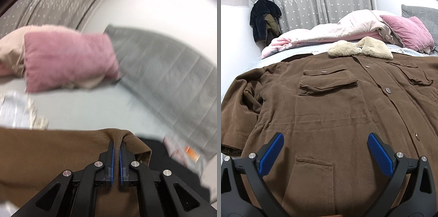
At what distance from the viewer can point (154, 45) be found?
2.418 feet

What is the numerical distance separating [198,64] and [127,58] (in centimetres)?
65.3

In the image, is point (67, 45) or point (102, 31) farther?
point (102, 31)

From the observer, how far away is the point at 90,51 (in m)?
0.537

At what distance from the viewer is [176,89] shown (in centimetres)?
62.2

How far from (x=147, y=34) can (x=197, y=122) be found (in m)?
0.905

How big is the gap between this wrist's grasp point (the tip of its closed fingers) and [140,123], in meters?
0.420

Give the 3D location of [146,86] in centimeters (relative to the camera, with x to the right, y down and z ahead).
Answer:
(30.6, -18.8, 78.7)

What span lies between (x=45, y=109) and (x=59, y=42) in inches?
13.59

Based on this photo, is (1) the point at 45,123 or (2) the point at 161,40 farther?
(2) the point at 161,40

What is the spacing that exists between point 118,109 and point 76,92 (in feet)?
0.778

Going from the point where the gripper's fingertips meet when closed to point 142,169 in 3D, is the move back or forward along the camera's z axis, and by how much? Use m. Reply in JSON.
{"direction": "back", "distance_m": 0.061}

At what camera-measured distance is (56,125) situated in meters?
0.290

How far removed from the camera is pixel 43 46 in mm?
342

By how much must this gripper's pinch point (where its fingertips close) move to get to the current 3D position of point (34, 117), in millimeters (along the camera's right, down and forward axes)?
(-245, -24, 133)

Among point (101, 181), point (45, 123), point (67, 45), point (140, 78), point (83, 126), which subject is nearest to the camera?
point (101, 181)

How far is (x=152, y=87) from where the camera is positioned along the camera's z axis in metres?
0.755

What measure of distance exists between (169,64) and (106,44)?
19.88 inches

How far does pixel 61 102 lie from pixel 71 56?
0.778ft

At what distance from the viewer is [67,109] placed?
37.3cm

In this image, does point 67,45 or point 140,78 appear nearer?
point 67,45

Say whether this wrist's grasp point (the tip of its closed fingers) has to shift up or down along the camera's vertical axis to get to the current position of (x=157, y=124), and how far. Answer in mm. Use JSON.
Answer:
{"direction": "down", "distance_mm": 54}

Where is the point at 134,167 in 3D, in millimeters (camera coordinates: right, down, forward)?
(20, 46, 69)

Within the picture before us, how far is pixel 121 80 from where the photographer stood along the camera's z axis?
3.062ft

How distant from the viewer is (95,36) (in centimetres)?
62.9

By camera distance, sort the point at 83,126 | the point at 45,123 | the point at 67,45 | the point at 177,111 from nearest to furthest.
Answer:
the point at 45,123 < the point at 83,126 < the point at 67,45 < the point at 177,111

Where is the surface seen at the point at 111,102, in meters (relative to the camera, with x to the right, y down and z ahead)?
(0.019, -0.037, 0.583)
